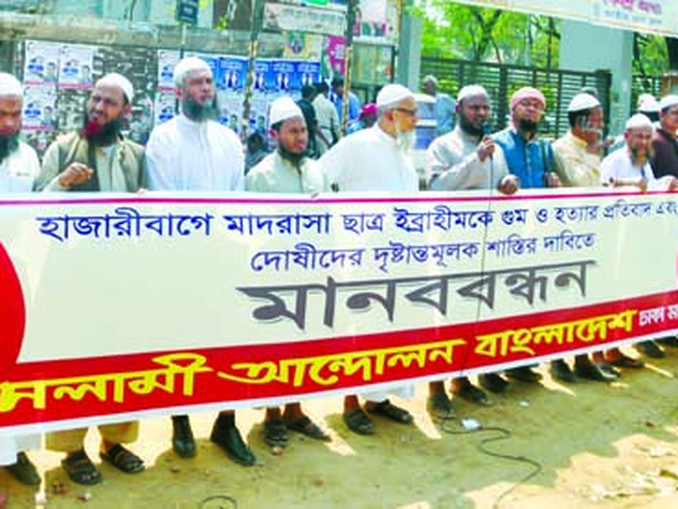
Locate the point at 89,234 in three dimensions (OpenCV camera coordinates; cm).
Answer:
(-101, -8, 403)

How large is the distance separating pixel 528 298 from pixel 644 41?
991 inches

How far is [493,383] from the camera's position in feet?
19.8

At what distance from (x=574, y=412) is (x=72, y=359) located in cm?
304

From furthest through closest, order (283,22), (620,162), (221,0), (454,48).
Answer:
(454,48) > (221,0) > (283,22) > (620,162)

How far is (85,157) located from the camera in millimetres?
4392

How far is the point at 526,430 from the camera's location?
5.47 meters

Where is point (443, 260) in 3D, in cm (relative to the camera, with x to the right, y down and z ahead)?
(53, 3, 524)

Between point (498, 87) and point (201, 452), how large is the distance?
12.0 metres

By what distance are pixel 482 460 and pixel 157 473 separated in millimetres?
1593

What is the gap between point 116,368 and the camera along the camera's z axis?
13.5 ft

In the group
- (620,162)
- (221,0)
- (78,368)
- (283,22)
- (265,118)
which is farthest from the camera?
(221,0)

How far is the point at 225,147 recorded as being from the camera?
4.92 metres

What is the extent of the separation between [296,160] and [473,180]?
110 cm

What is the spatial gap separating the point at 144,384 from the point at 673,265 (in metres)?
3.89

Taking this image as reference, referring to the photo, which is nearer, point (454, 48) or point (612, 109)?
point (612, 109)

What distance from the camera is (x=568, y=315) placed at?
594cm

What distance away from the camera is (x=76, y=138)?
176 inches

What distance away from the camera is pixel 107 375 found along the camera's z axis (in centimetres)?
410

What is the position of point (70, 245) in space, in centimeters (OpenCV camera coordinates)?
(-108, -4, 399)

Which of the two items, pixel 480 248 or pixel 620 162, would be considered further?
pixel 620 162

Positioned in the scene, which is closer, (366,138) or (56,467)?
(56,467)

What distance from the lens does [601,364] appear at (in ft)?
21.7
